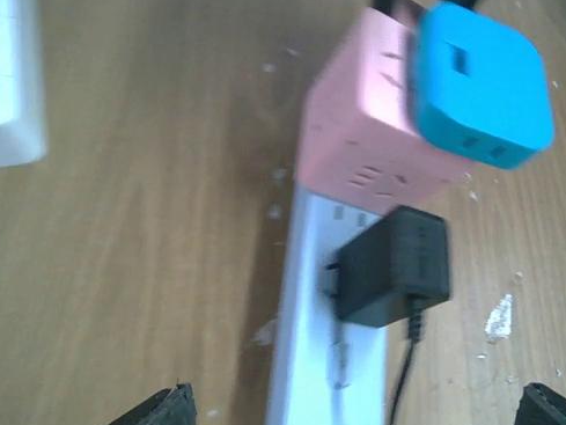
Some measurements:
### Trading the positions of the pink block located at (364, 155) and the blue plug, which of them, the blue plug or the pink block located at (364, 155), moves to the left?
The blue plug.

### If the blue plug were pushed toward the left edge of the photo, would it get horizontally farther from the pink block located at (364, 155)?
No.

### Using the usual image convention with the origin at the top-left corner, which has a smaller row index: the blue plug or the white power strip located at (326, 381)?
The blue plug.

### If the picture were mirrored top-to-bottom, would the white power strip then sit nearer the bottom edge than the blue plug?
No.

